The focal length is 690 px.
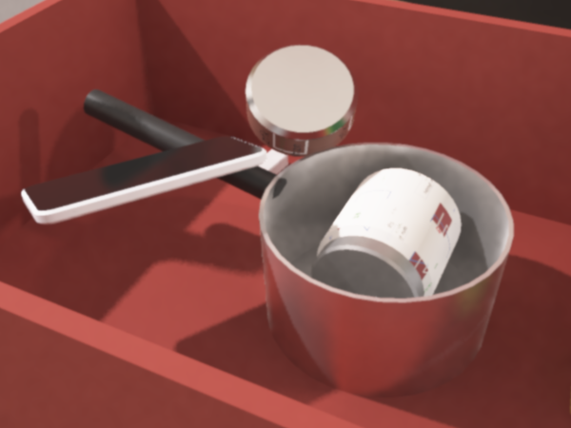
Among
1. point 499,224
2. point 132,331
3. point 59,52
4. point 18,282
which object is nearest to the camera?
point 499,224

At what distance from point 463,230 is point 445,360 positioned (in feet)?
0.39

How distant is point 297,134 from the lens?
1.653 feet

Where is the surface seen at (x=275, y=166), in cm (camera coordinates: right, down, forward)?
(-0.9, -4.5, 65.6)

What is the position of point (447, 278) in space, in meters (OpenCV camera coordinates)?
(0.128, 0.051, 0.546)

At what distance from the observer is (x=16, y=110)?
0.57m

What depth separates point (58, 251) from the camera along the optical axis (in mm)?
584

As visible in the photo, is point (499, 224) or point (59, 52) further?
point (59, 52)

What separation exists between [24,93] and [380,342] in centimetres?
35.8

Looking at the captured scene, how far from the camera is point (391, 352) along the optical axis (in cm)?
43.3

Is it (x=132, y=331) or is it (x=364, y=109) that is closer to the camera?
(x=132, y=331)

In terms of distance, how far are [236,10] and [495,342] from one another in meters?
0.36

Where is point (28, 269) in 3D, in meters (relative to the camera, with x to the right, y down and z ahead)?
(-0.212, 0.046, 0.567)

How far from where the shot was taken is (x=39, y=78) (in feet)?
1.91

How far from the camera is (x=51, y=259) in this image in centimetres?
57.7

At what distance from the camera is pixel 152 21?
2.223 feet

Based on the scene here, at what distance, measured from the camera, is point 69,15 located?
0.59 m

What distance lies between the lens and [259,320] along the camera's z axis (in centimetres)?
52.0

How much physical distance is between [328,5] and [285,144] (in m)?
0.14

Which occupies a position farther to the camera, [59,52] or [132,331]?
[59,52]

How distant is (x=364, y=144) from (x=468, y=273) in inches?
5.14

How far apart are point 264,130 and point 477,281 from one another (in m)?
0.19

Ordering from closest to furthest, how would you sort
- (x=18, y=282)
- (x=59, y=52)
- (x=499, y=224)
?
(x=499, y=224) < (x=18, y=282) < (x=59, y=52)
